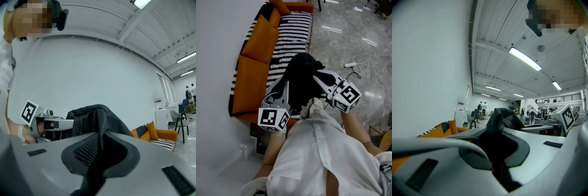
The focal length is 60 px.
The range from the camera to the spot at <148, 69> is 1595 millimeters.
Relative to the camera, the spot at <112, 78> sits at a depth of 1025 millimeters.
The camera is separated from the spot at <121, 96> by 996 millimeters.
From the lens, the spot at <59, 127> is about 126 millimeters away.
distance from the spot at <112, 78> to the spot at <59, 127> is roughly 1045 millimeters
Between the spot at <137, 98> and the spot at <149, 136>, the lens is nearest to the spot at <149, 136>.
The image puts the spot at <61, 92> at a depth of 747 millimeters.
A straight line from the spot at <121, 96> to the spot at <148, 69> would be 1752 millimeters long.
